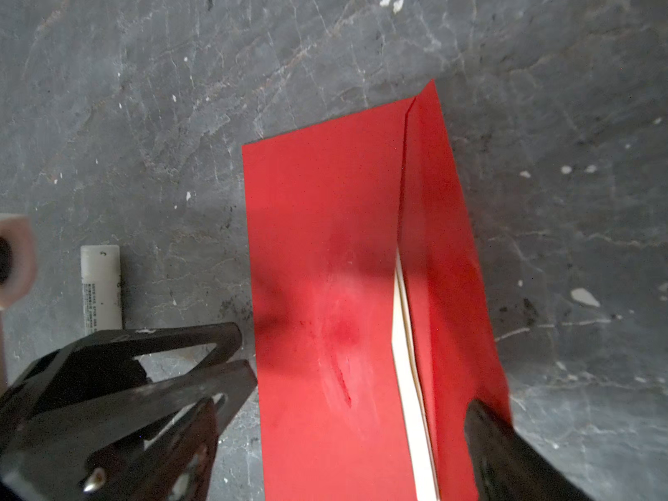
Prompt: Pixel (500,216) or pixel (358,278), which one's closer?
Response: pixel (500,216)

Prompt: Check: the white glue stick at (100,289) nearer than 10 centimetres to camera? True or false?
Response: false

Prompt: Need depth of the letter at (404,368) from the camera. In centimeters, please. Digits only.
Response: 13.7

